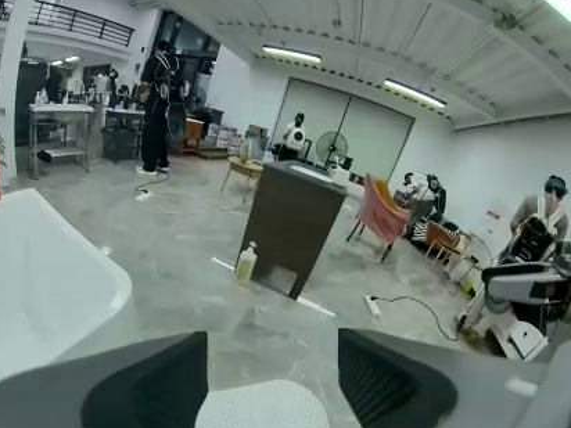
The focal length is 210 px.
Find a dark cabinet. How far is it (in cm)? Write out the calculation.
Position in the image: (291, 227)
Opposite edges: (251, 209), (325, 243)
Span in the image = √((325 − 251)² + (243 − 209)²) = 81 px
Actual span ≈ 46.3 cm
Depth = focal length × actual span / span in the image = 210 × 46.3 / 81 = 120.0 cm
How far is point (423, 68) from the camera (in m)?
2.551
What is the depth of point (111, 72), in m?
2.420
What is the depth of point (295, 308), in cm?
127.3
